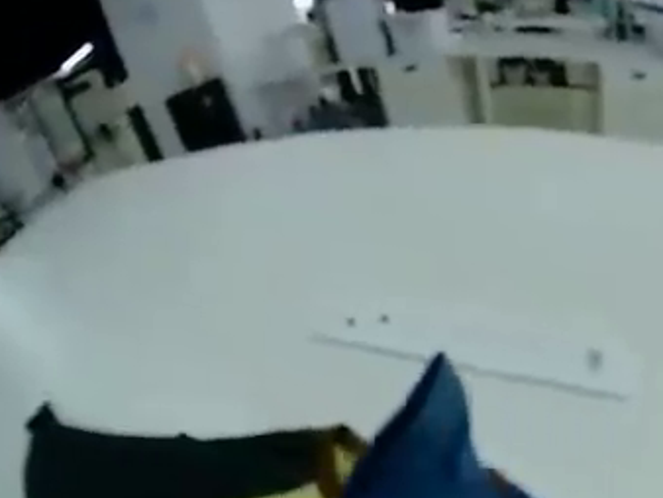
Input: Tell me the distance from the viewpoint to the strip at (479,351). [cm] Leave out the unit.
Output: 33.3
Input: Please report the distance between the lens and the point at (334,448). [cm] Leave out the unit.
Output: 28.2
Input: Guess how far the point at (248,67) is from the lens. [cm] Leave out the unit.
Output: 251.3
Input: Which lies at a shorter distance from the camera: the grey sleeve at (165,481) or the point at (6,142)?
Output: grey sleeve at (165,481)
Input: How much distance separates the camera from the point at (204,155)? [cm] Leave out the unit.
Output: 119.0
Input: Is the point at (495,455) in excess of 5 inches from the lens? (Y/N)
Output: Y
